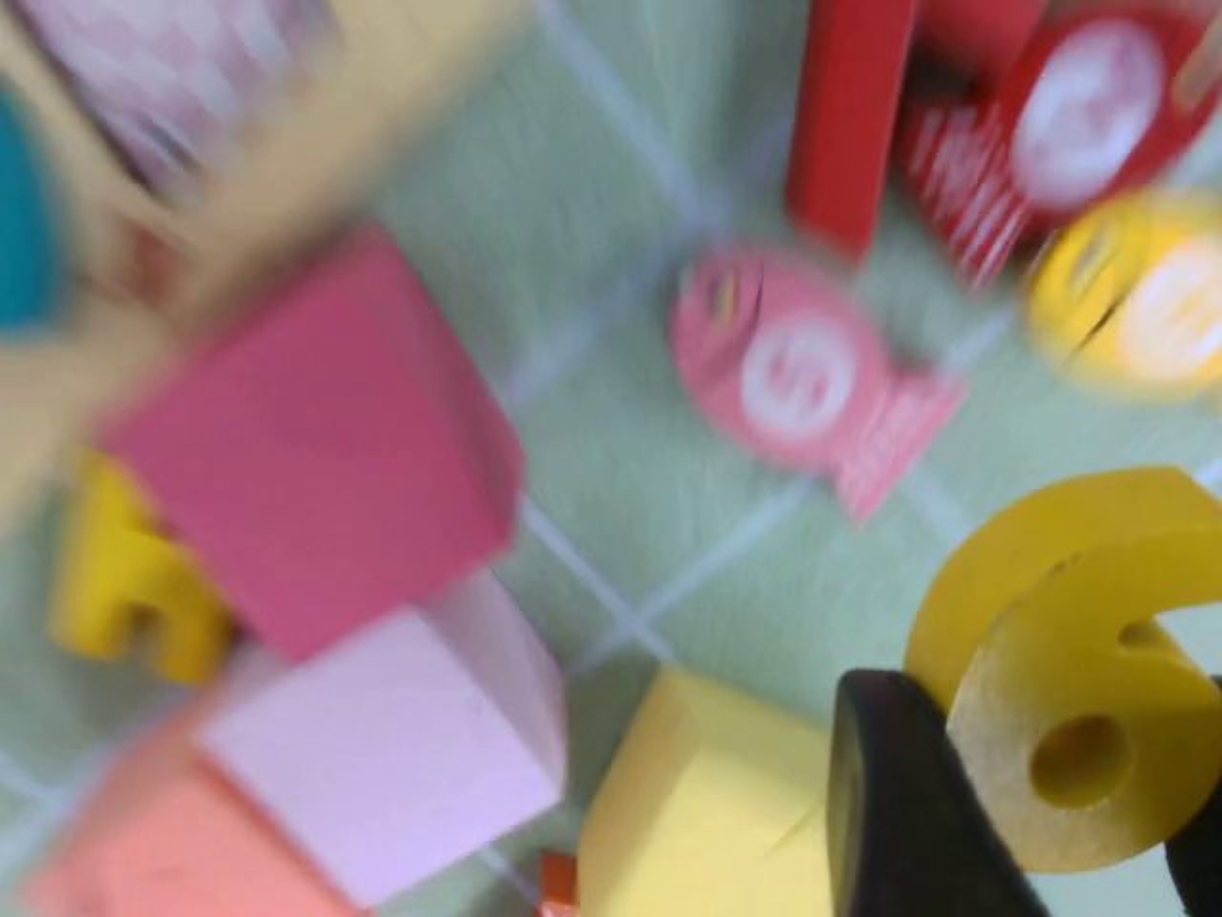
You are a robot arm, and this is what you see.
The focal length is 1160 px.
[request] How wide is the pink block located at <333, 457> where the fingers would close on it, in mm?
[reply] It's about 47 mm across.
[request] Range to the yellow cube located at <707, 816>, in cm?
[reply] 17.7 cm or so.
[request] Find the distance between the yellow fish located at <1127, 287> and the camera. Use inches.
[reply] The yellow fish located at <1127, 287> sits about 6.7 in away.
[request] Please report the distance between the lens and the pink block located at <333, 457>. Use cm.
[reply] I'd estimate 15.2 cm.
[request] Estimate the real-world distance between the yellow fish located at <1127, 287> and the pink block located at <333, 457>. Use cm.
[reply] 11.5 cm or so.
